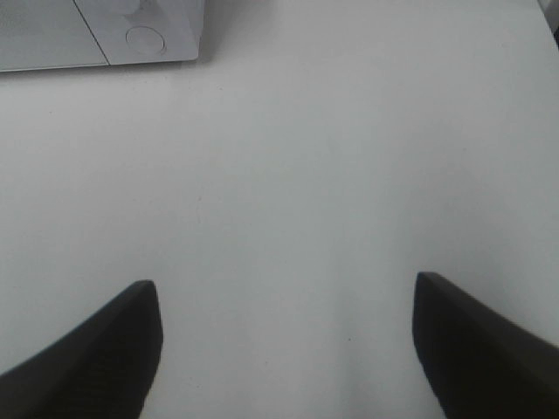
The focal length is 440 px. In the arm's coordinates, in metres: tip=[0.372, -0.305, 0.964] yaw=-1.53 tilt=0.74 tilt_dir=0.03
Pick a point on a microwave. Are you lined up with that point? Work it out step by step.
Microwave: pixel (45, 34)
Going straight down, the gripper lands at: (268, 346)
Gap right in the image: about -0.212 m
Gap up in the image: about 0.279 m
Image right, in the arm's axes = (cos(yaw), sin(yaw)) = (cos(-1.53), sin(-1.53)) = (0.041, -0.999)
Image up, in the arm's axes = (-sin(yaw), cos(yaw)) = (0.999, 0.041)
Move = gap right * image right + gap up * image up = -0.212 * (0.041, -0.999) + 0.279 * (0.999, 0.041) = (0.270, 0.223) m
Goal = tip + move = (0.372, -0.305) + (0.270, 0.223) = (0.642, -0.082) m
Distance to move = sqrt(0.270^2 + 0.223^2) = 0.350 m
Lined up (within 0.02 m)? 0.350 >= 0.02, so no
